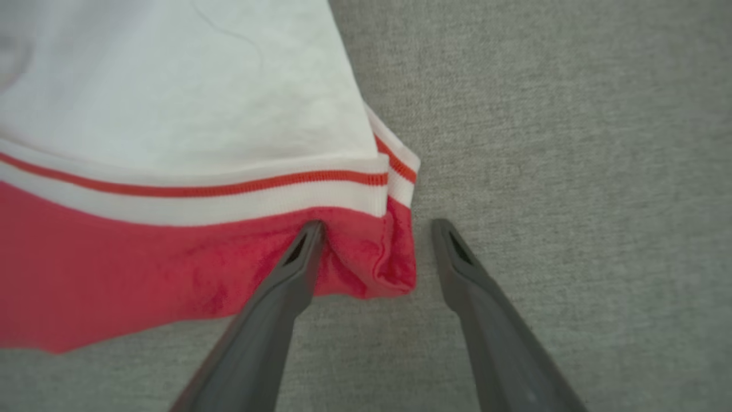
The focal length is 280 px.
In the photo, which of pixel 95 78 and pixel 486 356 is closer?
pixel 486 356

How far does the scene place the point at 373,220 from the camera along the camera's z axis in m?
0.094

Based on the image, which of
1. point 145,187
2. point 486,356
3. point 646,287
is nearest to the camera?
point 486,356

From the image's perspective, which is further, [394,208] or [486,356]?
[394,208]

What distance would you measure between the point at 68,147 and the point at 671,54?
0.231 m

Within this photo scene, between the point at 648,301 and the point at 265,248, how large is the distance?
5.00 inches

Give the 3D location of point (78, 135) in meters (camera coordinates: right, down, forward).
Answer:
(-0.118, -0.028, 0.111)

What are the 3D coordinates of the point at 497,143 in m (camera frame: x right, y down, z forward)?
(0.044, -0.020, 0.094)

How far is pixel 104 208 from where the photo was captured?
4.24 inches

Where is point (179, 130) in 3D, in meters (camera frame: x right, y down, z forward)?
(-0.072, -0.029, 0.108)

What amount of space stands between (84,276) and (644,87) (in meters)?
0.215

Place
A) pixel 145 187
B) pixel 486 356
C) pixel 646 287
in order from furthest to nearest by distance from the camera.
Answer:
pixel 145 187, pixel 646 287, pixel 486 356

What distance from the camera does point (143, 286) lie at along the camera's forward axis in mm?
104

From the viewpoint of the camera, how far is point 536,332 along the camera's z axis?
8.8 centimetres

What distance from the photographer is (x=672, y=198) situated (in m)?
0.086

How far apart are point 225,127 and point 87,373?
111 mm

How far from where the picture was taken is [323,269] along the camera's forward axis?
0.319 feet

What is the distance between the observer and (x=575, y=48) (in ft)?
0.310

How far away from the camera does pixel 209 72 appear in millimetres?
109

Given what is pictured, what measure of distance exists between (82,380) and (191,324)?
0.055 m

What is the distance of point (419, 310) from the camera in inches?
3.63

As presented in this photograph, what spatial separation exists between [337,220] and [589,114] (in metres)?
0.091
